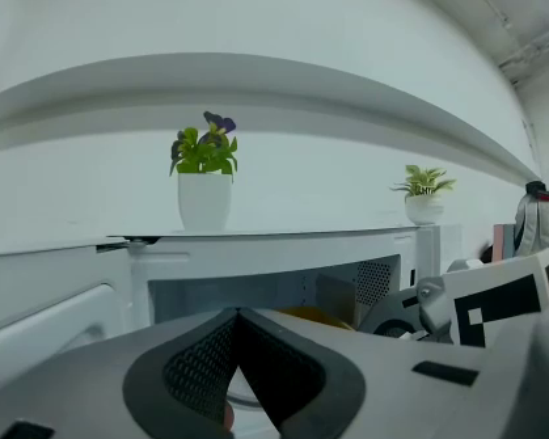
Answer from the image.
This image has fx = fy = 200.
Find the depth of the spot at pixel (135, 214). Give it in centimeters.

48.2

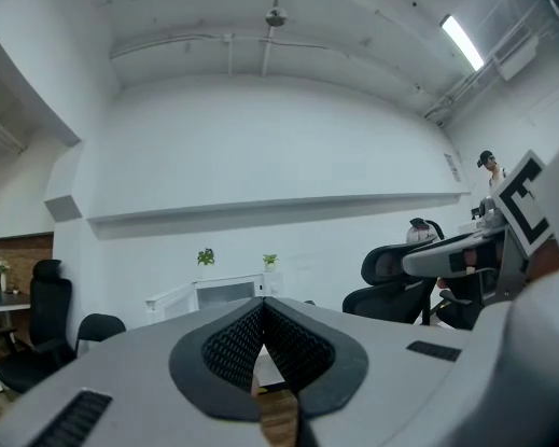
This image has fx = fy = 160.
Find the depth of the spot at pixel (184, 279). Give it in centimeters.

103.6

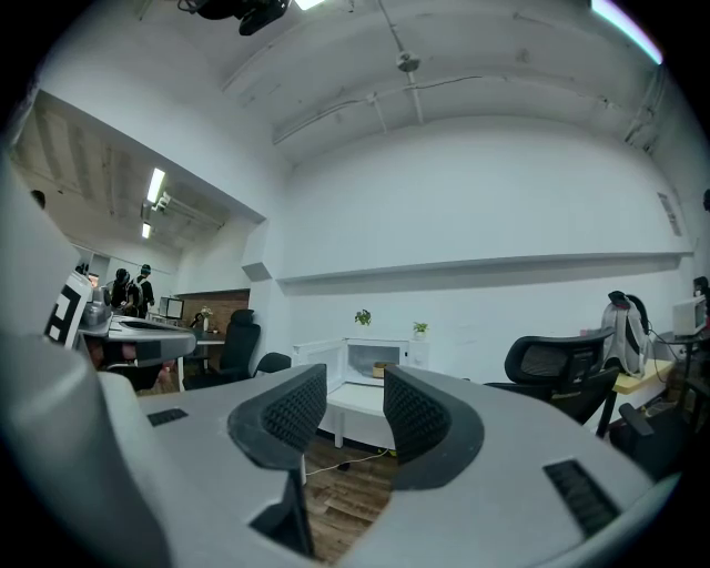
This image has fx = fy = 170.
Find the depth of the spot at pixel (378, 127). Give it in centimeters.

148.3

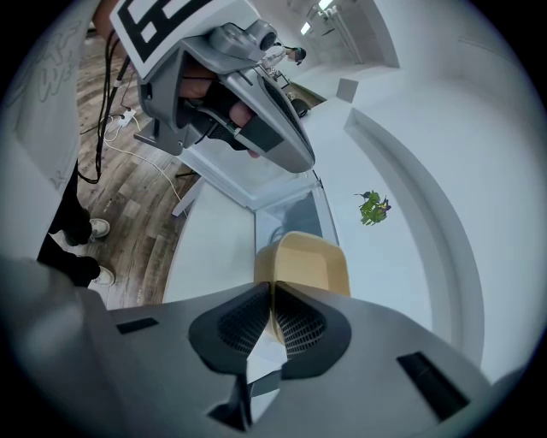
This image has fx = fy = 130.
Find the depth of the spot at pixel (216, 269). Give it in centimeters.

28.4

